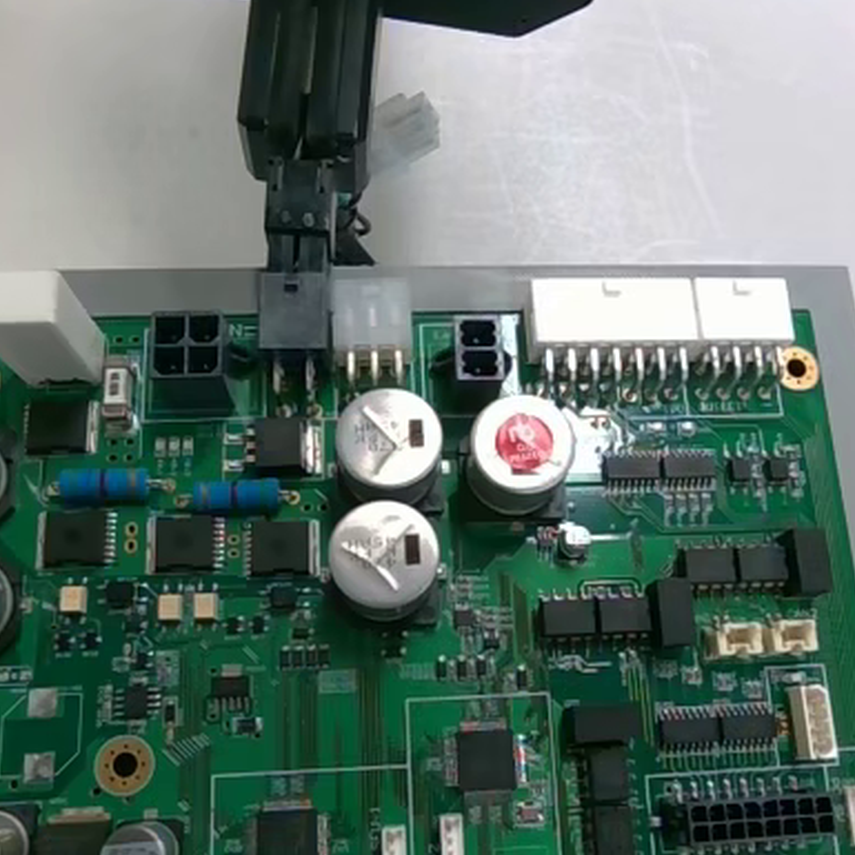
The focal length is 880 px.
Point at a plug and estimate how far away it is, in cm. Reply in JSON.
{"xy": [292, 305], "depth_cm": 15.2}
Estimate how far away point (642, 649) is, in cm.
15.4
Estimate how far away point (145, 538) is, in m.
0.152
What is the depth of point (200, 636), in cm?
14.9
